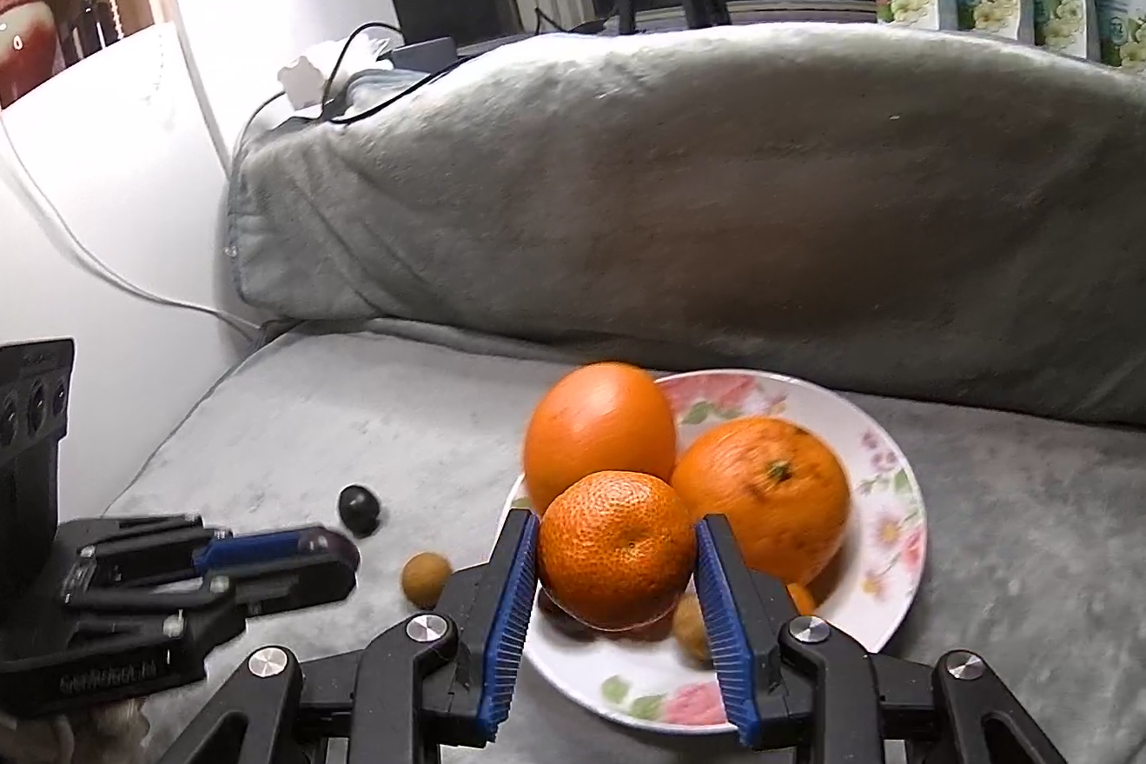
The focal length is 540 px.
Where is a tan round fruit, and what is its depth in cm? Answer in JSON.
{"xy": [426, 578], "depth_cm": 23.0}
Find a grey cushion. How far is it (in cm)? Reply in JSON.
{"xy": [738, 191], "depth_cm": 24.0}
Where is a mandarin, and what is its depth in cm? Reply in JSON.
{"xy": [619, 548], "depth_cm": 10.8}
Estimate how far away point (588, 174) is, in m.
0.261
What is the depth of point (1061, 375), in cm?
21.6
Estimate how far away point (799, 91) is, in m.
0.200
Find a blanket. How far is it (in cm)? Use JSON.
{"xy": [1043, 582], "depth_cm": 17.0}
